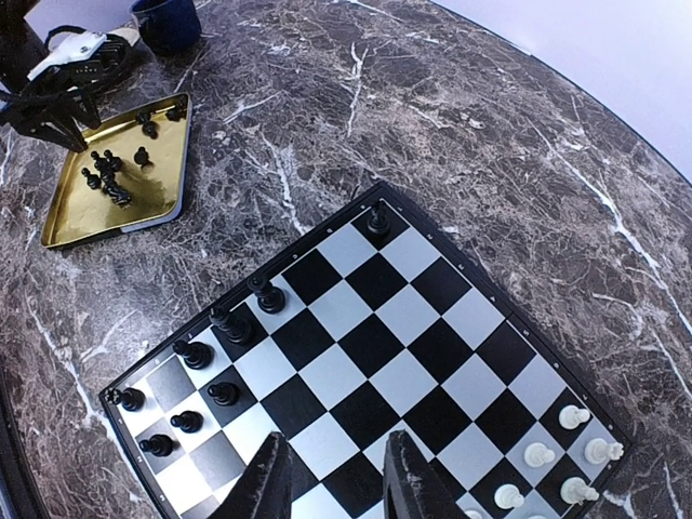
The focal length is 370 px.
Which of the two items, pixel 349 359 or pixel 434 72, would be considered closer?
pixel 349 359

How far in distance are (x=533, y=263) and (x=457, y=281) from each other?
0.07 m

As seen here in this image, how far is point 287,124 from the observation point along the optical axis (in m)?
0.35

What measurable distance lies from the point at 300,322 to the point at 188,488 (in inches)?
5.40

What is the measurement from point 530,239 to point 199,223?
0.910 feet

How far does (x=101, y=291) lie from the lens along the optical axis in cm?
28.7

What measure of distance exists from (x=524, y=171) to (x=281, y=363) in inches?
10.31

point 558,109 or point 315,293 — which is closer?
point 315,293

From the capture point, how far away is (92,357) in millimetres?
260

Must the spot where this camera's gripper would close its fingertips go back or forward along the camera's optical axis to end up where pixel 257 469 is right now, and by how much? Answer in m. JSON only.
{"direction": "back", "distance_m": 0.021}

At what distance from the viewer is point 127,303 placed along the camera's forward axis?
0.28m

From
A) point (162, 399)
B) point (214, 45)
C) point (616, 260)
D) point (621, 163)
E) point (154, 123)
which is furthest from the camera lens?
point (214, 45)

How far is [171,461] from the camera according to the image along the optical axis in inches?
8.13

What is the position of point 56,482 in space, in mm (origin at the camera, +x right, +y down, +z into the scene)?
(-236, 188, 212)

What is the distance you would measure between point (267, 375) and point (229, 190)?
17.1 centimetres

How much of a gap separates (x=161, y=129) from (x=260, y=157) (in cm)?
14.1

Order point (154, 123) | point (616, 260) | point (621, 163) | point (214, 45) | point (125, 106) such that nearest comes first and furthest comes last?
point (616, 260) → point (621, 163) → point (154, 123) → point (125, 106) → point (214, 45)

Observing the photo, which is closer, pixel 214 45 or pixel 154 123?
pixel 154 123

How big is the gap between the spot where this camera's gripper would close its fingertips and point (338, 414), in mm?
128

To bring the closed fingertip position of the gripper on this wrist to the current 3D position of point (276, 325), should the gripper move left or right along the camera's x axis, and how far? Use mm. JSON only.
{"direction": "left", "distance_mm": 40}

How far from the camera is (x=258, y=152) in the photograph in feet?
1.10

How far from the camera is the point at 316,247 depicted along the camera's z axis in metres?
0.27

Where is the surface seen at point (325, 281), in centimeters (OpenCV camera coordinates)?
(-0.7, 1.5, 25.3)

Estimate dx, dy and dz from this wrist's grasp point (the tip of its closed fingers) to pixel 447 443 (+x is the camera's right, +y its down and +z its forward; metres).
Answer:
(0.067, 0.059, 0.106)

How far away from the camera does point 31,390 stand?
0.816 feet

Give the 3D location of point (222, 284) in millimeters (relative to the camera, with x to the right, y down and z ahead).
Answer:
(-88, 19, 278)

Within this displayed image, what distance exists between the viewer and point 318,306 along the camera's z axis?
0.807ft
